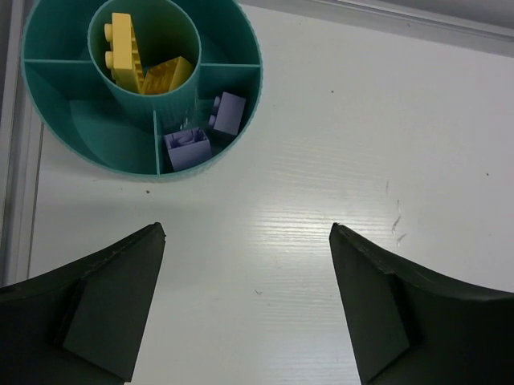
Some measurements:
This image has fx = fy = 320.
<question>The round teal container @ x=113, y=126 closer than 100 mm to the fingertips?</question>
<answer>no</answer>
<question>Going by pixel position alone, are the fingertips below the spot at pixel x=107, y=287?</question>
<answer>No.</answer>
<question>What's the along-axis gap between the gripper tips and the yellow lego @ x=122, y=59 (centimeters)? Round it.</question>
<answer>Around 9 cm to go.</answer>
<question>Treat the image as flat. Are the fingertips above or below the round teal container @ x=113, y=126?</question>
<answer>In the image, the fingertips are below the round teal container @ x=113, y=126.</answer>
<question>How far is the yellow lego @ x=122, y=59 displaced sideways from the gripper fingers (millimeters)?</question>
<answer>Maybe 68 mm left.</answer>
